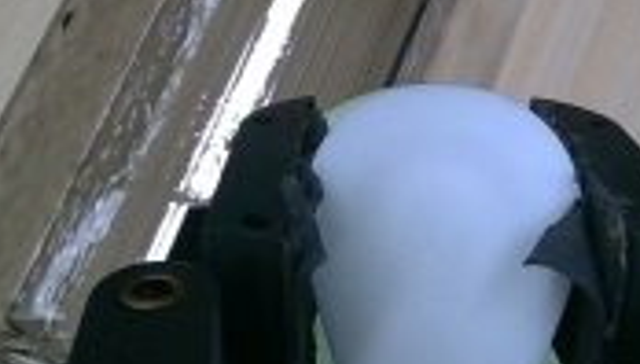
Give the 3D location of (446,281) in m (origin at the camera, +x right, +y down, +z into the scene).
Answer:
(0.014, 0.011, 0.088)

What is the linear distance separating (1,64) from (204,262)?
1.337 feet

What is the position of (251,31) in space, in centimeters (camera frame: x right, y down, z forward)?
(-3.6, -8.1, 42.2)

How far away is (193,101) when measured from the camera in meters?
0.42

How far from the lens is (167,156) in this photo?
415 millimetres

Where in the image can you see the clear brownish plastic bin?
(200, 71)

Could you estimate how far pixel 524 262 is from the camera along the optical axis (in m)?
0.09

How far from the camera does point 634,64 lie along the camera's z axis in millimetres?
386

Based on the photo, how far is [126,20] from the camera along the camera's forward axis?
0.41 metres

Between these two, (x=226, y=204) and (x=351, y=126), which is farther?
(x=351, y=126)

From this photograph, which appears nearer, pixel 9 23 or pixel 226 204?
pixel 226 204

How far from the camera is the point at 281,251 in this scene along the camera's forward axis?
3.01 inches

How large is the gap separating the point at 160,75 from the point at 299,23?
0.259ft

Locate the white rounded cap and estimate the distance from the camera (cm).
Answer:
(439, 237), 9.0 cm

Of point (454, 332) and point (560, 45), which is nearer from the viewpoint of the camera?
point (454, 332)

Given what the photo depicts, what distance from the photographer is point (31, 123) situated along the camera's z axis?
1.208ft

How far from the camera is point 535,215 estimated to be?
0.09 metres

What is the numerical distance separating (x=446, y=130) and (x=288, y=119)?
0.075 feet

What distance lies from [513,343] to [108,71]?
14.16 inches
